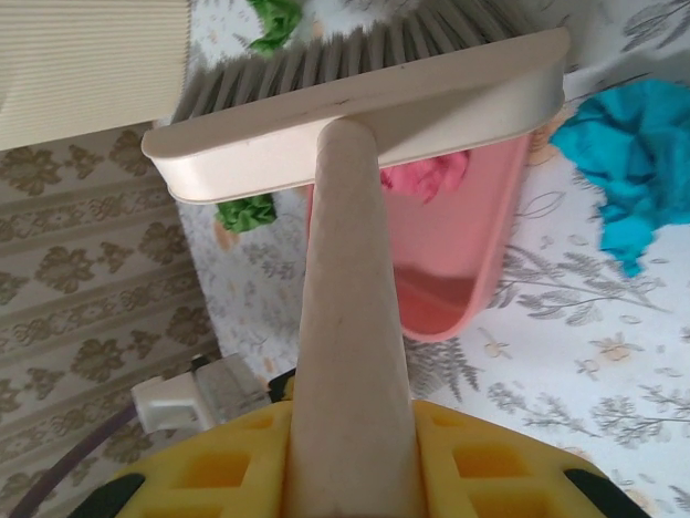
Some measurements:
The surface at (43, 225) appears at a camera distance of 0.59 m.
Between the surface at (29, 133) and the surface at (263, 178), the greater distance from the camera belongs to the surface at (29, 133).
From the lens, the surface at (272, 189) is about 0.16 m away.
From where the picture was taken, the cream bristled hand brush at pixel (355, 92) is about 0.14 m away.
